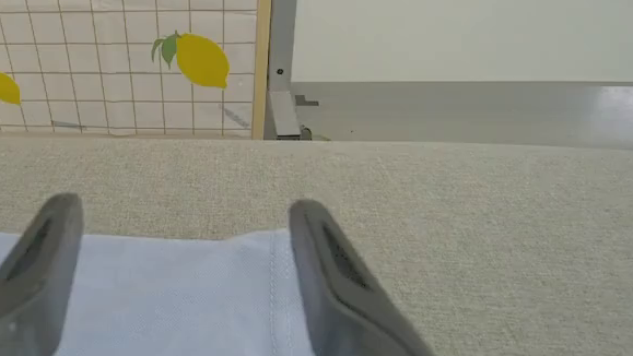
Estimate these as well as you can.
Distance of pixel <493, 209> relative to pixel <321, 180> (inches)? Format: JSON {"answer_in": 3.5}
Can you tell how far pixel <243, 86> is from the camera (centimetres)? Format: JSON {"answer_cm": 85.5}
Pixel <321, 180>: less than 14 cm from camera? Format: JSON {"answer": false}
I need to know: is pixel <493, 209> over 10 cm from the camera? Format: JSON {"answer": true}
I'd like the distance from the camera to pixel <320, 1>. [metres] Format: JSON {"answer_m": 0.971}
